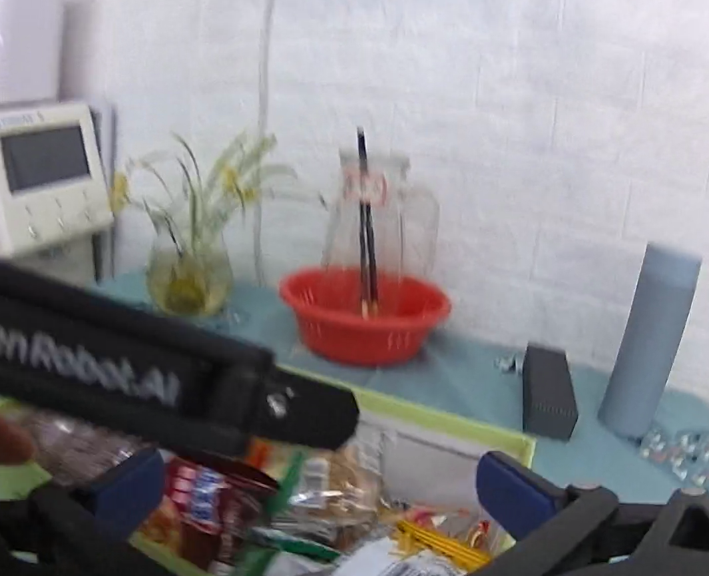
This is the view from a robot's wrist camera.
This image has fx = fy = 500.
**Is the distance from the camera to the point at (x=518, y=152) greater than the distance to the point at (x=652, y=285)?**
yep

**Is the distance from the camera to the point at (x=602, y=510) greater than the distance to the point at (x=572, y=90)?**
nope

**Is the distance from the camera to the point at (x=125, y=25) greater than the distance to the point at (x=634, y=57)?**
yep

**Not the pixel distance, the real one: how far is the point at (x=572, y=90) from the point at (x=518, y=152)?**
10.2 cm

**How far is the point at (x=604, y=539) from where the picture was taken?**
7.7 cm

